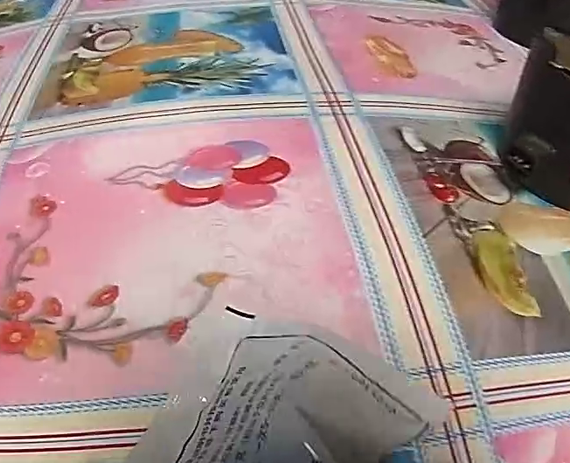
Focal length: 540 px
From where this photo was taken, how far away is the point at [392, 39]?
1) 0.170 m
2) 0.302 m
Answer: 2
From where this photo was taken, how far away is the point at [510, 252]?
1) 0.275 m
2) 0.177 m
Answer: 2
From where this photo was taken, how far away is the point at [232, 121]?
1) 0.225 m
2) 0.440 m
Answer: 1
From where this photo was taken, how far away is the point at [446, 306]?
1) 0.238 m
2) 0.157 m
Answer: 2
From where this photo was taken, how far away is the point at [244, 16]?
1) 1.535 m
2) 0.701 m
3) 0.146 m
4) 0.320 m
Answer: 4
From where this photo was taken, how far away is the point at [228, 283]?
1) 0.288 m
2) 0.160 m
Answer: 2
